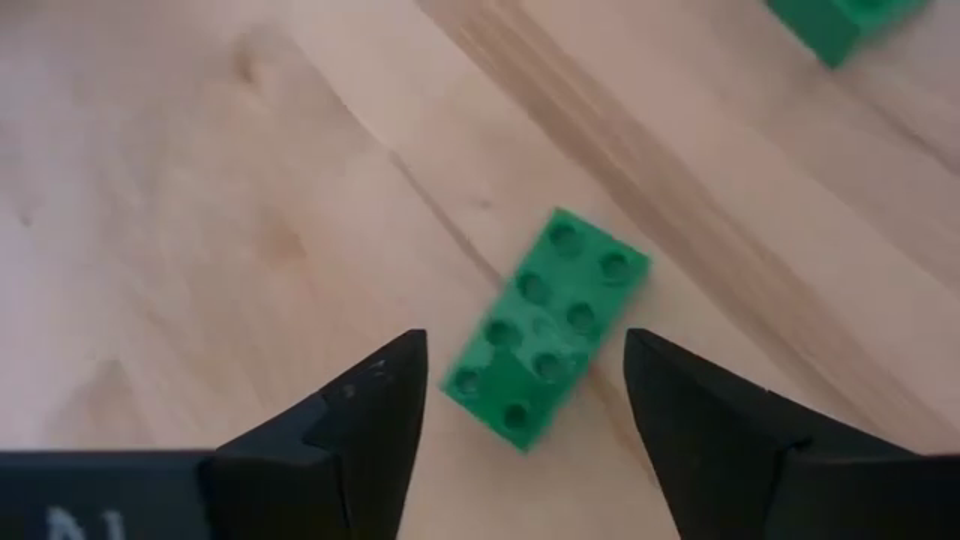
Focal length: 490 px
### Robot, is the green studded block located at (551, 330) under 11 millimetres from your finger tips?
no

